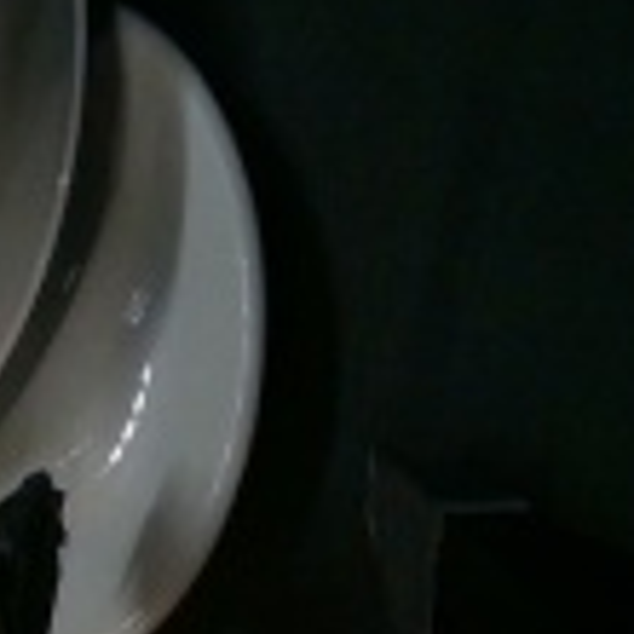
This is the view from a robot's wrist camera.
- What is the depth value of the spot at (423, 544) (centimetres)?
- 12.5 centimetres
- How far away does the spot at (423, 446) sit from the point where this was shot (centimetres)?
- 16.7 centimetres
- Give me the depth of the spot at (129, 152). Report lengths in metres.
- 0.161 metres
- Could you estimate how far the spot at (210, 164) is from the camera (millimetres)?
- 159 millimetres
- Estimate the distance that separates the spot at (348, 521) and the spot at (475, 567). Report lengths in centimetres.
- 6.0 centimetres
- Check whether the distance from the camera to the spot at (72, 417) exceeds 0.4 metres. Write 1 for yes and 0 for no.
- 0
